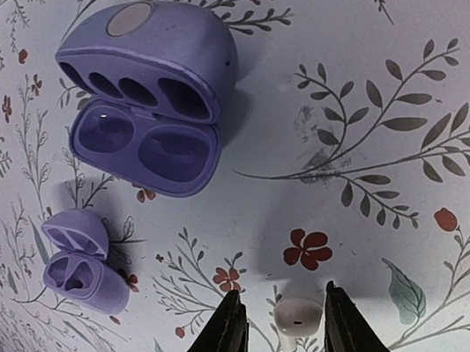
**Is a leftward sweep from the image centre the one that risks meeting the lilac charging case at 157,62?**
yes

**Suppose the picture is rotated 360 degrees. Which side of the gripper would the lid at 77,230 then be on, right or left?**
left

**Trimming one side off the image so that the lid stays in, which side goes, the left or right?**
right

